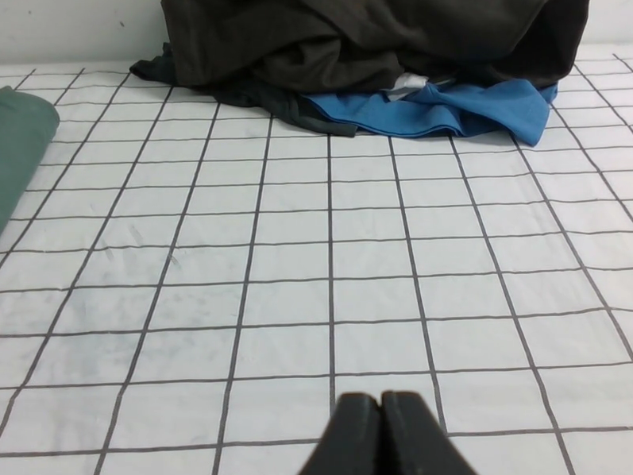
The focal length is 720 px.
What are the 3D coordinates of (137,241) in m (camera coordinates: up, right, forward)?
(-0.003, -0.110, 0.452)

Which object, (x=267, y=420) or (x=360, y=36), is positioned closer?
(x=267, y=420)

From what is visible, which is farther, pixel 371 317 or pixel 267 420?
pixel 371 317

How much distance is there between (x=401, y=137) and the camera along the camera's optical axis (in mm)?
571

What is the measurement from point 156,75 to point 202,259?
1.043 feet

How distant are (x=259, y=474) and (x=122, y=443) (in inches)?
2.44

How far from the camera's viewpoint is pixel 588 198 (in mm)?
475

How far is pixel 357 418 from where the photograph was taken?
102mm

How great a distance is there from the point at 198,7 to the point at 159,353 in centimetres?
37.5

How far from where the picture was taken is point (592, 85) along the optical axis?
2.128ft

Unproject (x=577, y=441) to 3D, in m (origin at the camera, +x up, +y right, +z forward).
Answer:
(-0.087, 0.111, 0.300)

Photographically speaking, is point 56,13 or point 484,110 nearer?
point 484,110

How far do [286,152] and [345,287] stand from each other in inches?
7.24

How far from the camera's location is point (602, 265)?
40.8cm

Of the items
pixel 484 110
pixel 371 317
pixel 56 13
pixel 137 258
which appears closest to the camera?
pixel 371 317

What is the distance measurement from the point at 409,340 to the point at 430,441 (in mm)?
267

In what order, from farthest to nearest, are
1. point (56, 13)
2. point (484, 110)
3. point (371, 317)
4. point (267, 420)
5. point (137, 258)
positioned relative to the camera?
point (56, 13)
point (484, 110)
point (137, 258)
point (371, 317)
point (267, 420)

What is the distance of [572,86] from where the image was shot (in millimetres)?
647

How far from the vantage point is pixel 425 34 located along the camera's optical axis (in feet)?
1.926

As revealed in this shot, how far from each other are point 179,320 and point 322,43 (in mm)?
304

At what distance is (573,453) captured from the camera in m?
0.294

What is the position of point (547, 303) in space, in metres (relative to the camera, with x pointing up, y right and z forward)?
(-0.035, 0.124, 0.381)

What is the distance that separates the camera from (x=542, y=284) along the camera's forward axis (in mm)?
395
